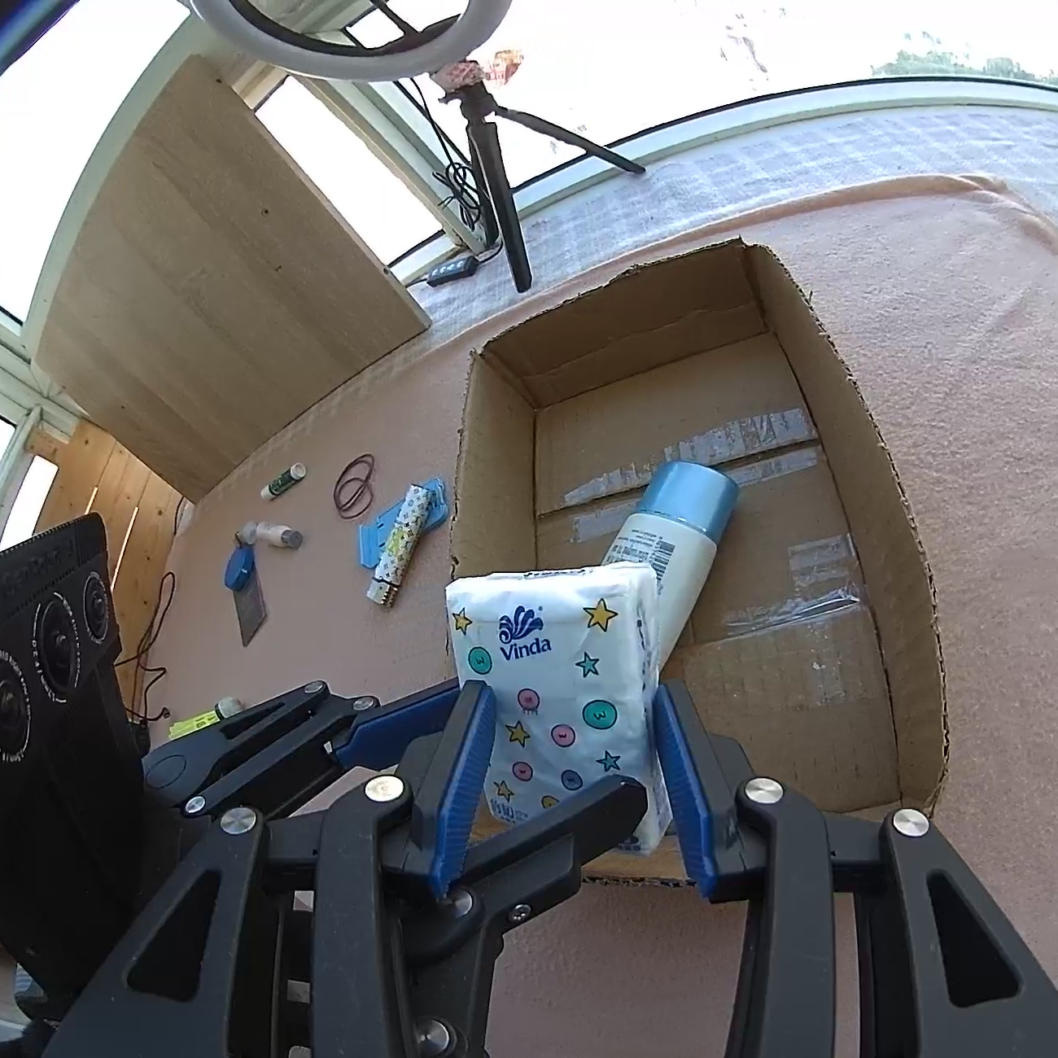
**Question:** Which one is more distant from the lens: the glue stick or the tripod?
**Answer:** glue stick

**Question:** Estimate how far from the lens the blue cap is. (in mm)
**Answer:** 201

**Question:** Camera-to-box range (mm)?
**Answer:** 133

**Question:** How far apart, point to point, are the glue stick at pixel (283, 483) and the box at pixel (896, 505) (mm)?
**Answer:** 514

